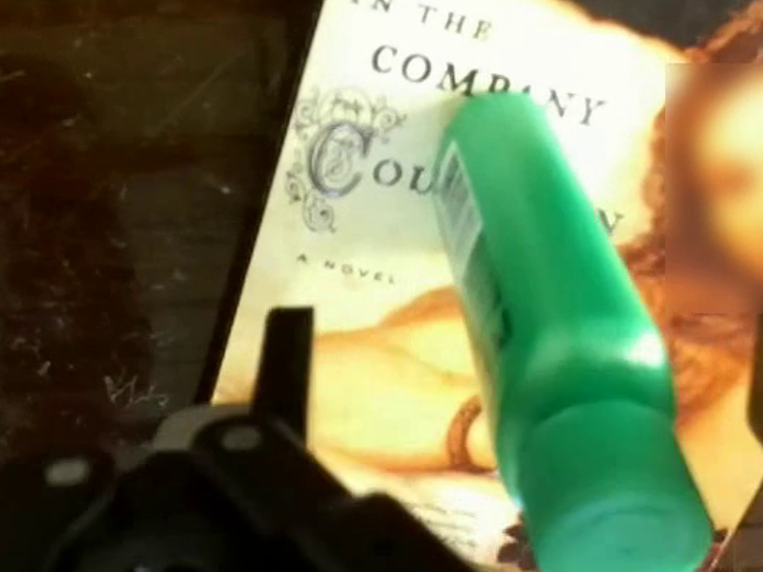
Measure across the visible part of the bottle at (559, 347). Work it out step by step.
Real size ≈ 2.5 cm
Opposite edges: (480, 367), (654, 324)
Apparent size = √((654 − 480)² + (367 − 324)²) = 179 px
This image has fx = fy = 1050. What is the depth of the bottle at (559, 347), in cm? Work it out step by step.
Distance = focal length × real size ÷ apparent size = 1050 × 2.5 ÷ 179 = 14.7 cm
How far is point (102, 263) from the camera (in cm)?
24.8
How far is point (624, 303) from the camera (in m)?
0.14
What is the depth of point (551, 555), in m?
0.13
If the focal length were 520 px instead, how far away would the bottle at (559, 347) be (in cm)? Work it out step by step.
Distance = focal length × real size ÷ apparent size = 520 × 2.5 ÷ 179 = 7.3 cm
